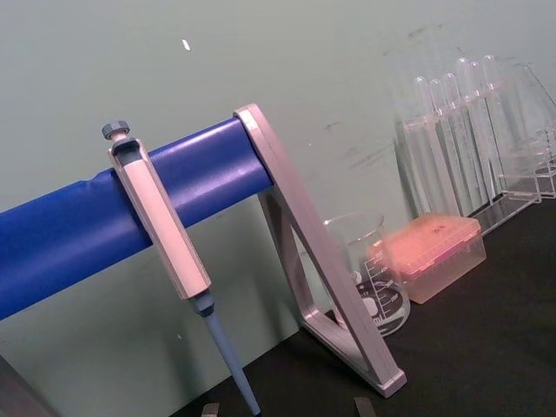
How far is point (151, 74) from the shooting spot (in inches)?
18.17

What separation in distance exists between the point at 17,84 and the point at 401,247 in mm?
569

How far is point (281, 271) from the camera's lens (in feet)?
1.791

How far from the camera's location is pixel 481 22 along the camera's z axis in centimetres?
67.5

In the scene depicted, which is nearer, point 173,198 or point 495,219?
point 173,198

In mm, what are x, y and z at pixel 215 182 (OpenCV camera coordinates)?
(-56, -19, 303)

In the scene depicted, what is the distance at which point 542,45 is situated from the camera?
0.749m

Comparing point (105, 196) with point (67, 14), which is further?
point (67, 14)

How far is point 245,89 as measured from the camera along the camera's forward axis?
511mm

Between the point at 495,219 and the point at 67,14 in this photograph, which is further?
the point at 495,219

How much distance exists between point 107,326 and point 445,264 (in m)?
0.492

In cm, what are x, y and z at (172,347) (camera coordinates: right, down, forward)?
(-15.5, 20.9, 49.2)

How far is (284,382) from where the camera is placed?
46.3cm

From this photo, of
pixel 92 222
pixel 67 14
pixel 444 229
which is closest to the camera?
pixel 92 222

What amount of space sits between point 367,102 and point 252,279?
0.355 m

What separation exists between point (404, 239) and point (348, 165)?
0.153 meters

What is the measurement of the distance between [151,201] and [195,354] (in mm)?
335

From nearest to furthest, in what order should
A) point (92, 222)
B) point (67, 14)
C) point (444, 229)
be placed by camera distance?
point (92, 222), point (67, 14), point (444, 229)

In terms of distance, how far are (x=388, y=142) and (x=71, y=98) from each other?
49.5 cm

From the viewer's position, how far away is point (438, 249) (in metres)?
0.512

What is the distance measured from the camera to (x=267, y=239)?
0.534m

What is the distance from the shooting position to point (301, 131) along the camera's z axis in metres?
0.548

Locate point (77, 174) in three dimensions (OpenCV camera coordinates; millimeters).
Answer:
(-259, -37, 436)
